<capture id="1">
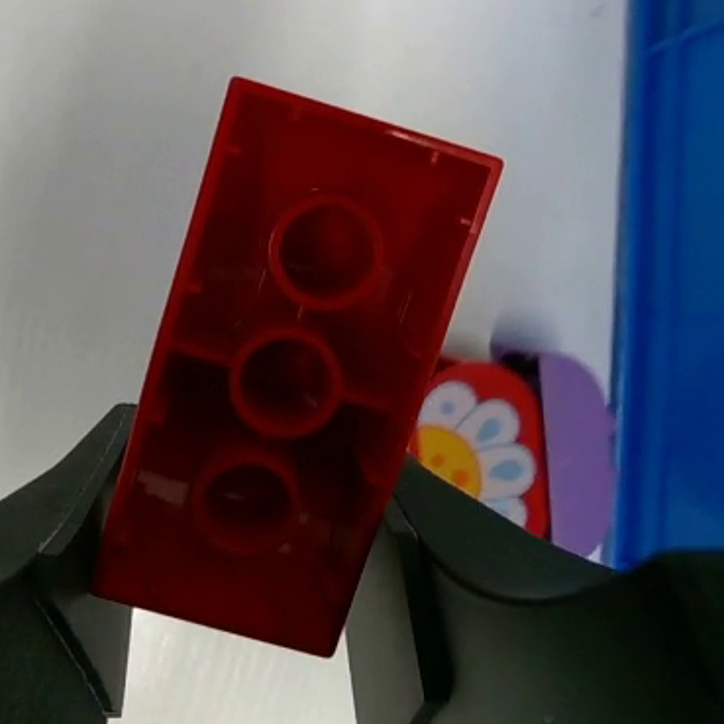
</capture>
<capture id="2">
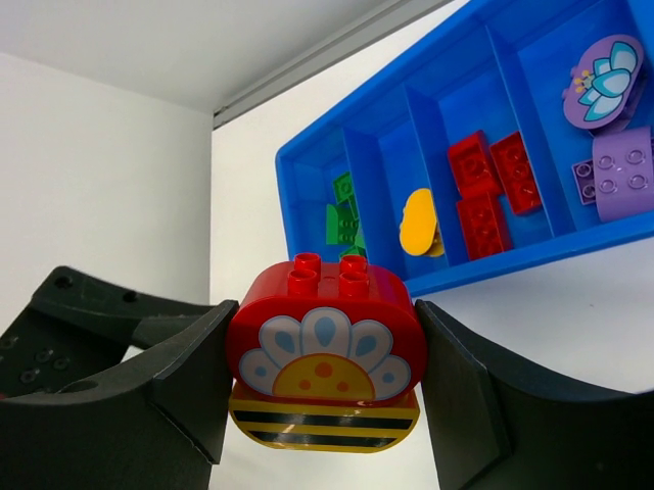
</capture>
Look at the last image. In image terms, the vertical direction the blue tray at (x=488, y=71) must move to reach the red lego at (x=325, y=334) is down.
